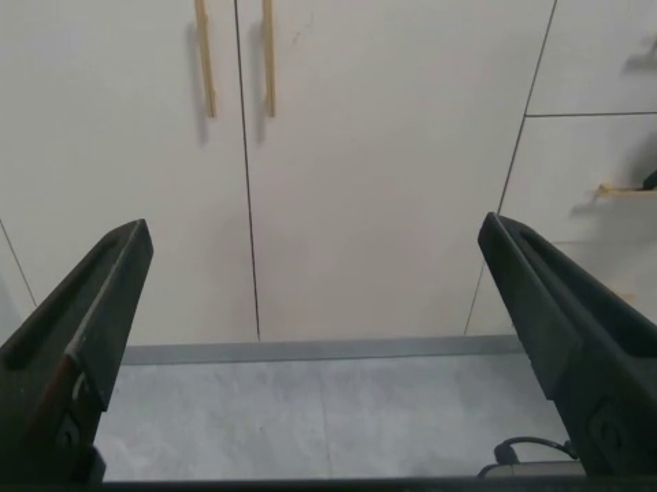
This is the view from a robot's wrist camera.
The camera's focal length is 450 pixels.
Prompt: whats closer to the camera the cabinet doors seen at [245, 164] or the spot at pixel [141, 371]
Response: cabinet doors seen at [245, 164]

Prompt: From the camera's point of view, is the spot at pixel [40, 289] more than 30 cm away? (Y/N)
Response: Y

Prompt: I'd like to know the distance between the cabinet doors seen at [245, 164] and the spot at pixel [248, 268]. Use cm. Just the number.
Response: 18.6

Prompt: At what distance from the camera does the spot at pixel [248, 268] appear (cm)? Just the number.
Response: 74.5

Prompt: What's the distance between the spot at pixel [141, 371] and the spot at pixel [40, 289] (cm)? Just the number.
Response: 27.5

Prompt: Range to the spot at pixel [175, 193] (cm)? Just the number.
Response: 65.5

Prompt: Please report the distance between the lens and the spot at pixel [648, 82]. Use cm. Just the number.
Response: 63.9

